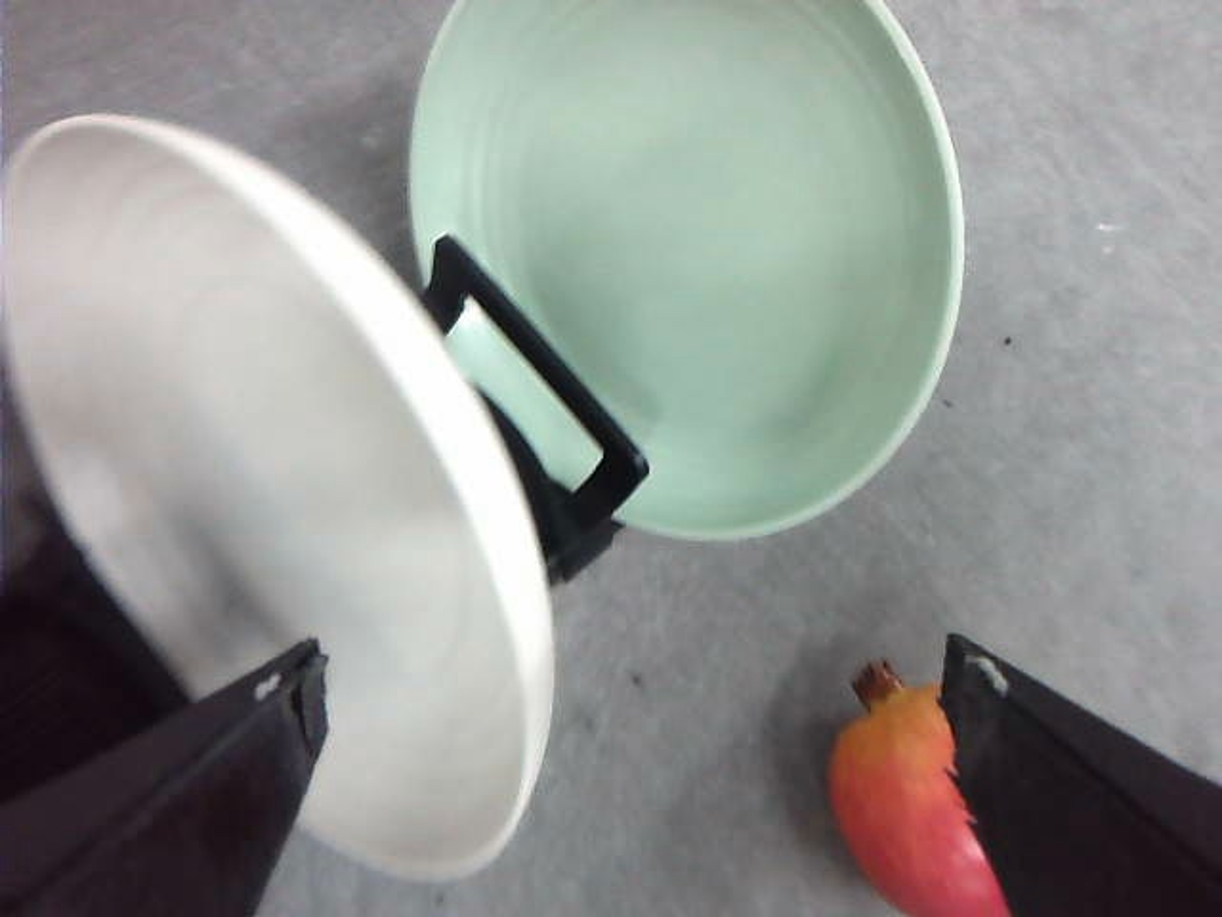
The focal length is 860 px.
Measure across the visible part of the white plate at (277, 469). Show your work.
Real size ≈ 18.4 cm
Opposite edges: (65, 123), (505, 841)
Size in the image = √((505 − 65)² + (841 − 123)²) = 842 px
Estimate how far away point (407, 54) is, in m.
0.409
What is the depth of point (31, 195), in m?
0.220
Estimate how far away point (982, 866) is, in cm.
27.6
